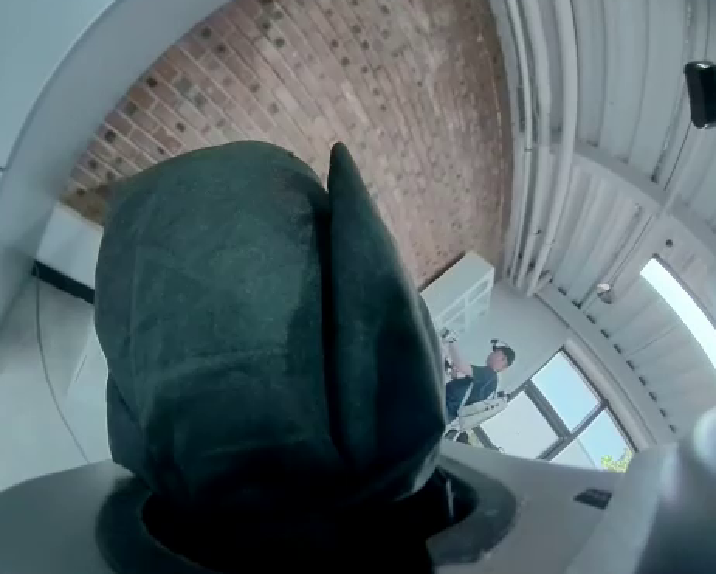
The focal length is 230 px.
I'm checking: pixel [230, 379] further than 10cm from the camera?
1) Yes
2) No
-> 2
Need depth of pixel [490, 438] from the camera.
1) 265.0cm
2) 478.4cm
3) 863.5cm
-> 1
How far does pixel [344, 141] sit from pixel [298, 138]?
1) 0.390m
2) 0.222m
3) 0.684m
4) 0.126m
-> 2
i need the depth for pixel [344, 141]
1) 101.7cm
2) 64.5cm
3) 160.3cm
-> 1
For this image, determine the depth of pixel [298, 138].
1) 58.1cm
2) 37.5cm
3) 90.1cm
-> 3
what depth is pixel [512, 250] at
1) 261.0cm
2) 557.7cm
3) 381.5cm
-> 1
